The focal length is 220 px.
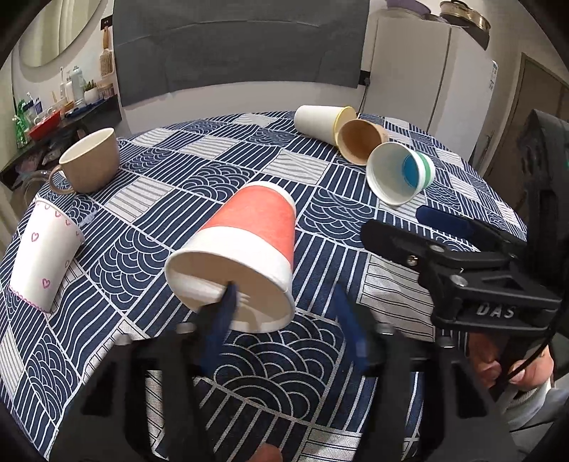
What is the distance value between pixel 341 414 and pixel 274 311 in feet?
0.27

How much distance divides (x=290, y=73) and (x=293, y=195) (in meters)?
0.90

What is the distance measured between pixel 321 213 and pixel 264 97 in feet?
2.94

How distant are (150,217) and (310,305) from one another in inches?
7.15

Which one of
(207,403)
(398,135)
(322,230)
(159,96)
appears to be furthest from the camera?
(159,96)

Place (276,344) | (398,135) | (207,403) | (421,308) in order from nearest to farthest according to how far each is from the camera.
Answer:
(207,403)
(276,344)
(421,308)
(398,135)

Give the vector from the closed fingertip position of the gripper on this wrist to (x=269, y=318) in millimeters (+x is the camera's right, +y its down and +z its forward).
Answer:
(-8, 16, -11)

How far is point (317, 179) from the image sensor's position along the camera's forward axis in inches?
10.42

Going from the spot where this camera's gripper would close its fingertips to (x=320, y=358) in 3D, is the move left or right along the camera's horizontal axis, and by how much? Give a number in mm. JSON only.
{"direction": "right", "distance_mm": 24}

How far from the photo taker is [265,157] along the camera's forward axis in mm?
298

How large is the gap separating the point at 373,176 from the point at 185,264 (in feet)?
0.81

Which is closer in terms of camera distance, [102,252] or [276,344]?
[276,344]

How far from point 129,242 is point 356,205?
9.70 inches

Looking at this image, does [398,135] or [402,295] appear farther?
[398,135]

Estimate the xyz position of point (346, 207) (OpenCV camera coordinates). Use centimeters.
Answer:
(6.9, -2.6, 23.5)

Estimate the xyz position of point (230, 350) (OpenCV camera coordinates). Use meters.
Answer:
(-0.035, 0.078, 0.125)

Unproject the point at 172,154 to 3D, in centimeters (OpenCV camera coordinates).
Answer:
(-17.4, -12.0, 29.7)

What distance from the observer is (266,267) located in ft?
0.31

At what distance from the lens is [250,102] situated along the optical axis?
87.5cm

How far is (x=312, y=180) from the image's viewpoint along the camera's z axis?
26.1 cm

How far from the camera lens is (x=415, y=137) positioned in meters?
0.48

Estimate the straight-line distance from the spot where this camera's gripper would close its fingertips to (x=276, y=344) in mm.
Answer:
40

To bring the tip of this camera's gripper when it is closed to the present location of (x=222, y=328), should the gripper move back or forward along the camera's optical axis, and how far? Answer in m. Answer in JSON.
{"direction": "back", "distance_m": 0.045}

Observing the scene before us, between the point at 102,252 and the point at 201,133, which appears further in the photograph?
the point at 201,133

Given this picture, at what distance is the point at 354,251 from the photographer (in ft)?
0.63

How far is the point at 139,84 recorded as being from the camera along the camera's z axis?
62.0cm

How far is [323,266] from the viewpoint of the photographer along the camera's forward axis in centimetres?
17.8
